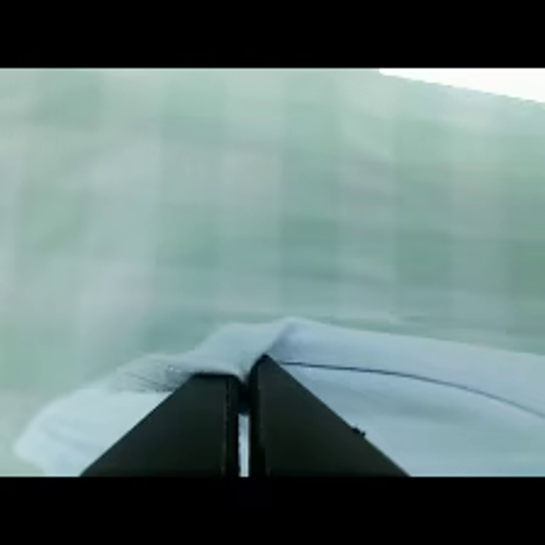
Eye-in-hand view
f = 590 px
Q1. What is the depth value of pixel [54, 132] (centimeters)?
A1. 35.2 cm

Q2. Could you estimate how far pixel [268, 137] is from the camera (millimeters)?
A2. 376 mm

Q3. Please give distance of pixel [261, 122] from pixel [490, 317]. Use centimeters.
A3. 19.6 cm

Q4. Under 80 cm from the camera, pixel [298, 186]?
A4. Yes

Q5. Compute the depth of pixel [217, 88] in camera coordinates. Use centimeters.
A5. 37.6 cm

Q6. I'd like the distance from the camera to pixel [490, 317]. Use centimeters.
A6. 38.2 cm

